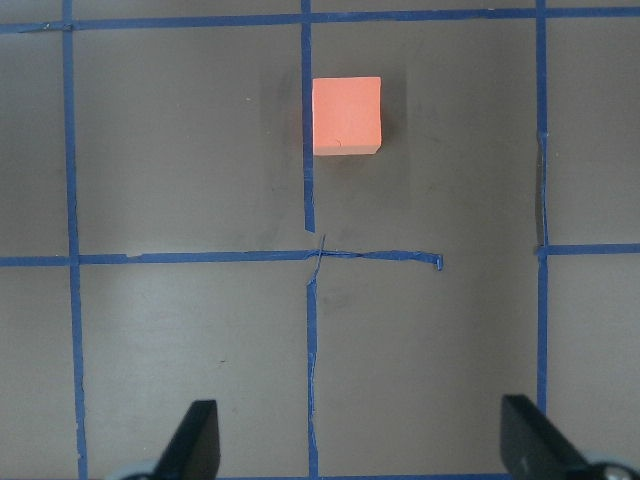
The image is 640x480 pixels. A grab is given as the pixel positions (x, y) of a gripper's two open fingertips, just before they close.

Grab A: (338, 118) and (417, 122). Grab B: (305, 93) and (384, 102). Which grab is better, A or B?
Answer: B

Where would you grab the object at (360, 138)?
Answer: [[302, 121], [387, 119]]

